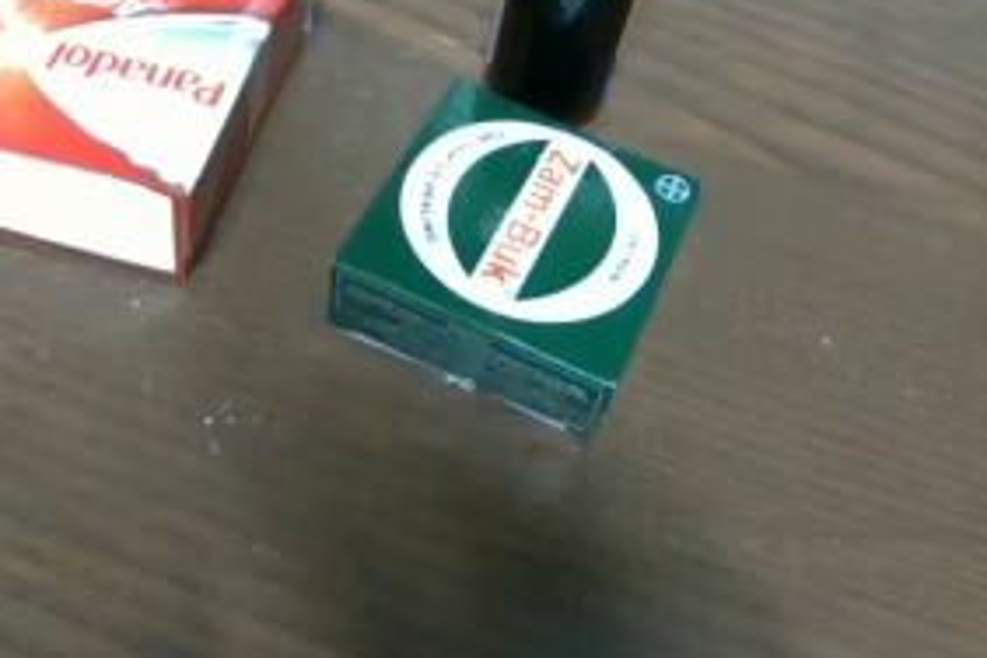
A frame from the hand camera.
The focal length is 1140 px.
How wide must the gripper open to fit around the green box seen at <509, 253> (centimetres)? about 6.1 centimetres
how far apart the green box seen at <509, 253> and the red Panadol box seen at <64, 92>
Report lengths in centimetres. about 9.7 centimetres
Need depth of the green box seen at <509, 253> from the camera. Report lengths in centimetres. about 23.6 centimetres
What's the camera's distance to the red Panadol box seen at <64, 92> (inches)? about 9.2 inches
